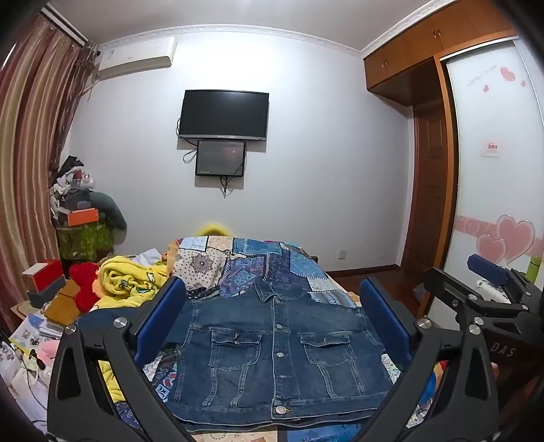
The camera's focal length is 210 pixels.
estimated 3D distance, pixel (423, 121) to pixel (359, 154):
95 centimeters.
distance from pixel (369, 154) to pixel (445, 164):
83 centimeters.
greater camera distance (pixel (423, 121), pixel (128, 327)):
Pixel (423, 121).
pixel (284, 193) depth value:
180 centimeters.
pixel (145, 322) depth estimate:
7 centimeters.
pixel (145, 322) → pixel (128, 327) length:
1 centimeter.
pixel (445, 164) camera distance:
147 centimeters.
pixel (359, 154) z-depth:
186 centimeters.
